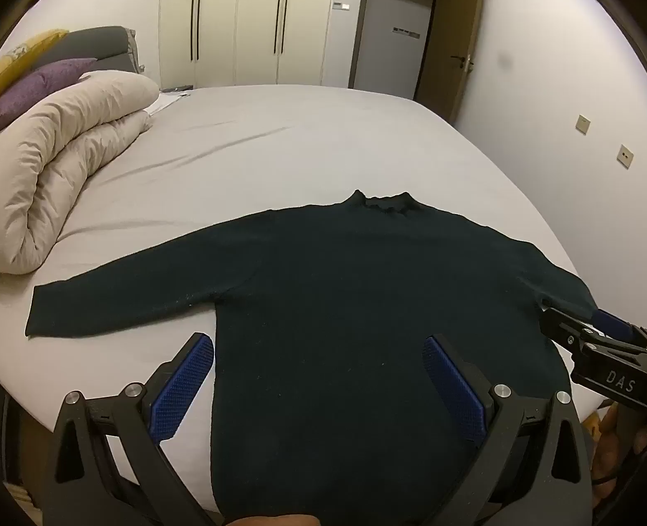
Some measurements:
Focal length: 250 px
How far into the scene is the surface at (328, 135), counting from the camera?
approx. 66.5 centimeters
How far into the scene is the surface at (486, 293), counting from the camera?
approx. 30.0 centimeters
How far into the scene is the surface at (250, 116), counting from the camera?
approx. 75.0 centimeters
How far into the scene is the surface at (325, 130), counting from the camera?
approx. 69.2 centimeters
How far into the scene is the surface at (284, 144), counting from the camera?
approx. 59.5 centimeters
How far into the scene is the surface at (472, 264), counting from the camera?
approx. 33.7 centimeters
